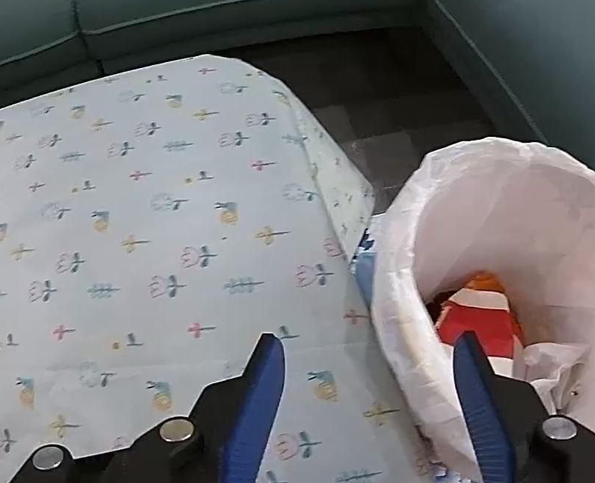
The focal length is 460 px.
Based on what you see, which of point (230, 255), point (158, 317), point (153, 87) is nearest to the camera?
point (158, 317)

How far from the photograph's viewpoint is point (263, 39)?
2.920 feet

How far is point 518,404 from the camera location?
0.267ft

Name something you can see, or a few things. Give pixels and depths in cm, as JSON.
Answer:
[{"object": "pale blue tablecloth", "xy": [32, 259], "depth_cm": 30.3}]

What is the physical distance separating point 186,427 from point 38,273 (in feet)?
0.900

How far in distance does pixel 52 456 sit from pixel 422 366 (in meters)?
0.200

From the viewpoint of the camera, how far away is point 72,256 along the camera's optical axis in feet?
0.998

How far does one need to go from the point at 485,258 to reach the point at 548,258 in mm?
64

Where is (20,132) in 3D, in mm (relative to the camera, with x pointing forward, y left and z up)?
(374, 271, 99)

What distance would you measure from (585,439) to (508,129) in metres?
0.720

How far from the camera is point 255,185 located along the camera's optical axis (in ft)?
1.098

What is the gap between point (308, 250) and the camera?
0.305 meters

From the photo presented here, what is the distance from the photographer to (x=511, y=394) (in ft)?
0.278

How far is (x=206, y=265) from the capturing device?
30.0 centimetres

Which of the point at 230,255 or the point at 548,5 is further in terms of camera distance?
the point at 548,5

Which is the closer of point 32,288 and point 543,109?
point 32,288

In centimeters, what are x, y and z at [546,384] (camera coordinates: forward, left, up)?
(35.0, -21.8, -13.2)

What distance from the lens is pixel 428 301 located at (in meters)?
0.458
